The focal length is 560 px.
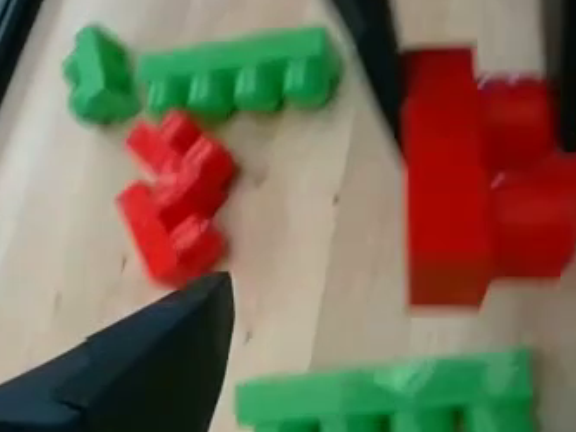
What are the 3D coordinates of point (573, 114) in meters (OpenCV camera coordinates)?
(0.070, -0.025, 0.131)

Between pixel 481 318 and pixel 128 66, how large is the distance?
299mm

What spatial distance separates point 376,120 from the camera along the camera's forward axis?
1.005ft

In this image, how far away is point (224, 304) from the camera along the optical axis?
107mm

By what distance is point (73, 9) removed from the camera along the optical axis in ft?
1.52

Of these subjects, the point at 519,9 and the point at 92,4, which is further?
the point at 92,4

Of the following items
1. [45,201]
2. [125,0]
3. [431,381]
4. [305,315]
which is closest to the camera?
[431,381]

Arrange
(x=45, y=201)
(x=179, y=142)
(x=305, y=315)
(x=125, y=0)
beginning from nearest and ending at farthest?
(x=305, y=315)
(x=179, y=142)
(x=45, y=201)
(x=125, y=0)

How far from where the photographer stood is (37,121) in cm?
43.2

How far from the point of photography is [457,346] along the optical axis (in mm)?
248

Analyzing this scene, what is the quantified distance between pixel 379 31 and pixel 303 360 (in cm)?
18.7

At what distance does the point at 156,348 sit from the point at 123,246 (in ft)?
0.94

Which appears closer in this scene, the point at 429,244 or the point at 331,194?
the point at 429,244

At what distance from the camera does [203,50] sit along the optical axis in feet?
1.11

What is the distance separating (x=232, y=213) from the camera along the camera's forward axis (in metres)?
0.33

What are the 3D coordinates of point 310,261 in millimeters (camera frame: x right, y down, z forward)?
(12, 24, 295)

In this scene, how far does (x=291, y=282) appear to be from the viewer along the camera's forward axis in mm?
295

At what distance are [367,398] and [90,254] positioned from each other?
0.21m

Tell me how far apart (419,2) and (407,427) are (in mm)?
235

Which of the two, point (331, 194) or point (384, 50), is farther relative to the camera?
point (331, 194)

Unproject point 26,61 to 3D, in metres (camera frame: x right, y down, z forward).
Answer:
(-0.206, -0.123, 0.464)

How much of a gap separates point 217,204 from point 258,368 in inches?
3.79

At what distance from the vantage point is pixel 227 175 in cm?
32.8
